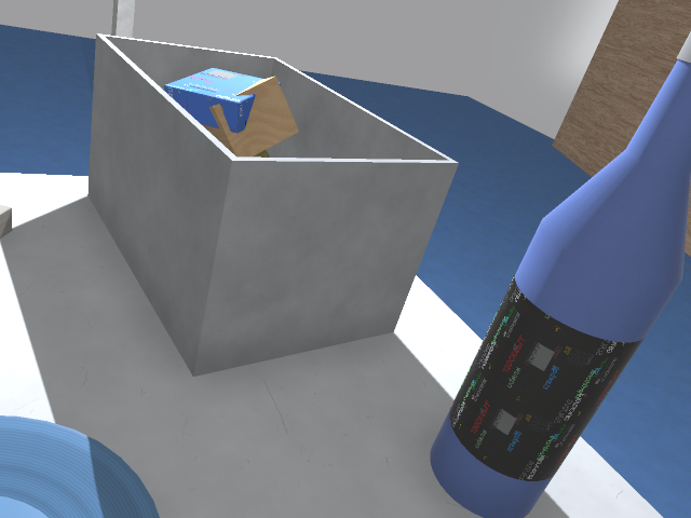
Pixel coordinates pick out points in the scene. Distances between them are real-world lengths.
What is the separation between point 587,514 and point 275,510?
0.221 metres

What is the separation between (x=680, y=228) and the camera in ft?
0.949

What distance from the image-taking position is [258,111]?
1.707ft

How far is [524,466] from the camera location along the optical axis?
34.7 centimetres

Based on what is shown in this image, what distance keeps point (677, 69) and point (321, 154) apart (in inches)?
14.15

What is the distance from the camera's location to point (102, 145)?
0.538 m

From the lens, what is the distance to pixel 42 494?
29.0 centimetres

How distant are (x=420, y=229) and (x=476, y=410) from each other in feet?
0.546

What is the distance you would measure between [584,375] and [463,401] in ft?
0.268

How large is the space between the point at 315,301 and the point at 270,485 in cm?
14.5

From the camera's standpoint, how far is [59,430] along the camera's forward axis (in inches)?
12.37

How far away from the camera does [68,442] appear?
1.019 feet

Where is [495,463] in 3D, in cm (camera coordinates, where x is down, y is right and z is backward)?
(12.6, 9.1, -35.1)

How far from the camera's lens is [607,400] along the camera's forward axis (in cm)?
186.0

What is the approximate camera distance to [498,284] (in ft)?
7.854

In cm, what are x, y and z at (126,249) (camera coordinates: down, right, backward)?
(-0.8, -20.1, -50.5)

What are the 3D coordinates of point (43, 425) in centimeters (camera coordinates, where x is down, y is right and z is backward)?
(9.6, -17.3, -31.4)
